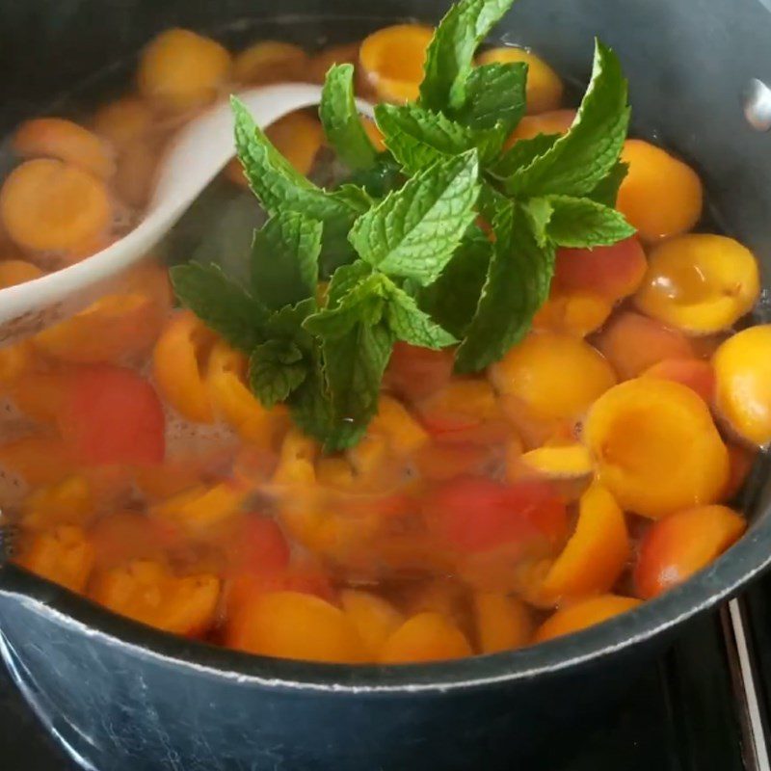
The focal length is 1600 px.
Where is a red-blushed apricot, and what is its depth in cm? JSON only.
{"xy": [656, 447], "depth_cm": 45.2}
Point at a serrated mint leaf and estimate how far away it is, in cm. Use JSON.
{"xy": [507, 291], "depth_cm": 44.7}
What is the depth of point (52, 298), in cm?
46.5
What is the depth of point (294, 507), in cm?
44.9
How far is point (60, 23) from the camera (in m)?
0.522
